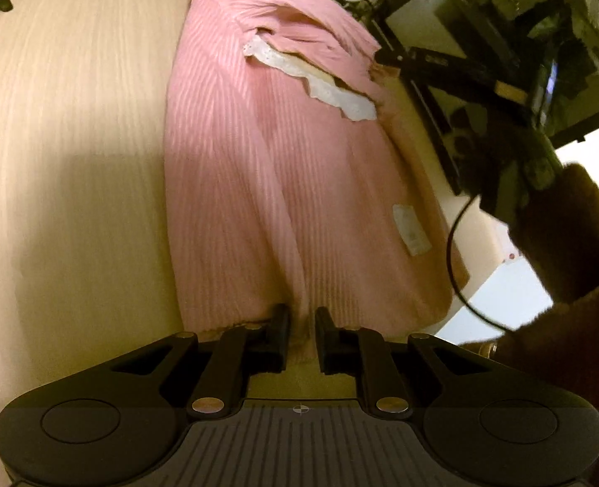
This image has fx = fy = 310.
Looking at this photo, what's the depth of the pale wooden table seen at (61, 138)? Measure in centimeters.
10.7 cm

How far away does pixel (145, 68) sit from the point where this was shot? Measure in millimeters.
147 mm

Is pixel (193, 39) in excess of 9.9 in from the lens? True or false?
False

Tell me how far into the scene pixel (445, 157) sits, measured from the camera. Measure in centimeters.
42.0 cm

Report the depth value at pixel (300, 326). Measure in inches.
5.9 in

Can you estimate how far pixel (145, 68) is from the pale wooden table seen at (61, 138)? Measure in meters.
0.070 m

